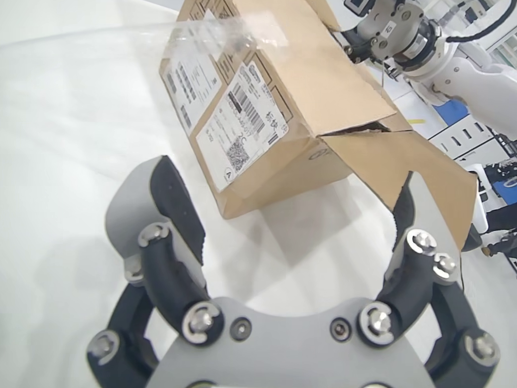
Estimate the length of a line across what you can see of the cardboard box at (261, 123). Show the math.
Real span ≈ 21.7 cm
Edges: (204, 171), (345, 55)
Span in pixels = sqrt((345 - 204)^2 + (171 - 55)^2) = 183 px
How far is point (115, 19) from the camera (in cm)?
32.7
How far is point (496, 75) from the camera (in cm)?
31.7
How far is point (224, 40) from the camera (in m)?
0.23
